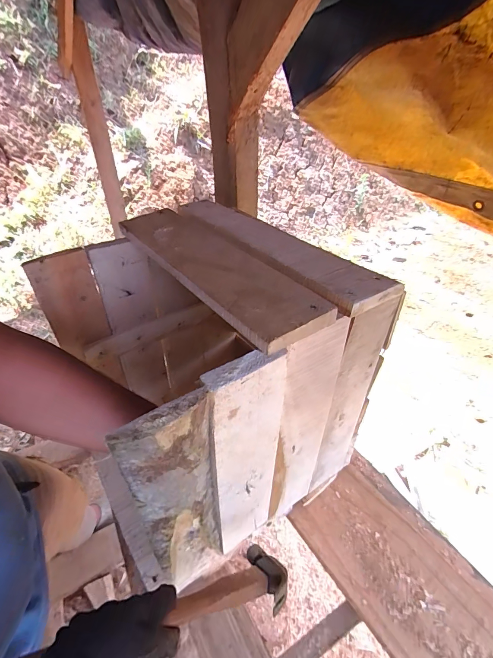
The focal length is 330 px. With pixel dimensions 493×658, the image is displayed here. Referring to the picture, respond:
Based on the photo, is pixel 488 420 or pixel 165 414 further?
pixel 488 420

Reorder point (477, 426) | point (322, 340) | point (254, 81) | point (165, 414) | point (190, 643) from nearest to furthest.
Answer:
point (165, 414) → point (322, 340) → point (190, 643) → point (254, 81) → point (477, 426)

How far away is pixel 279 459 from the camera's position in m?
0.452

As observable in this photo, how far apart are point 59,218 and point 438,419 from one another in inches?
116.03

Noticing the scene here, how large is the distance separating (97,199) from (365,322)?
8.893ft

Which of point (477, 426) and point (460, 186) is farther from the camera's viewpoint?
point (477, 426)

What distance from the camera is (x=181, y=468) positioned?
29.9cm

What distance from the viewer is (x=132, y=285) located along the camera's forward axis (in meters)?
0.585

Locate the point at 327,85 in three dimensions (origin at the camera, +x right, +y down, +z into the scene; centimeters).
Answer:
(19.9, -59.4, 84.3)

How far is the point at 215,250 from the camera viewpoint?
0.447 meters

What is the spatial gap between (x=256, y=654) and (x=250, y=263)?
21.63 inches

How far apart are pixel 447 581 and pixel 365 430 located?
1828mm

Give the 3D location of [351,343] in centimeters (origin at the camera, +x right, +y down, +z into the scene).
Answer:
(12.7, 1.9, 40.5)

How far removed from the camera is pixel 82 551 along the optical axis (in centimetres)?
108.7

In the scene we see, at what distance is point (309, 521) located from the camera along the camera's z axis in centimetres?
59.3

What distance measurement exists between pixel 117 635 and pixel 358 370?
37.7cm

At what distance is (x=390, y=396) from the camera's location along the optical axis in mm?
2311

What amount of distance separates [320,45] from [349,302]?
0.870 meters

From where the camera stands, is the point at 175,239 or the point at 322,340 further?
the point at 175,239

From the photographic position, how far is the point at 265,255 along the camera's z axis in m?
0.428

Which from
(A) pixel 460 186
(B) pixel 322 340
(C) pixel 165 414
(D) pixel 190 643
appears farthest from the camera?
(A) pixel 460 186

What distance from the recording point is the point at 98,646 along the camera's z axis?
0.882ft

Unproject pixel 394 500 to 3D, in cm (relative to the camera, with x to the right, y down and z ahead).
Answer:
(28.5, 33.2, 63.8)
